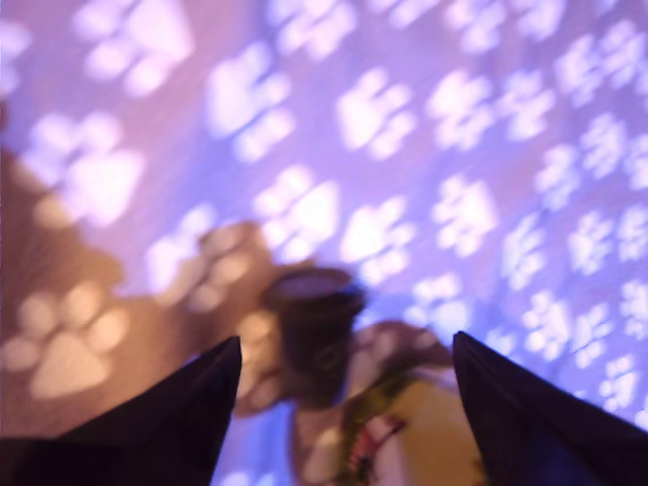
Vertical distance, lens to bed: 0.154 m
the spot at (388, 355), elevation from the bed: 0.000 m
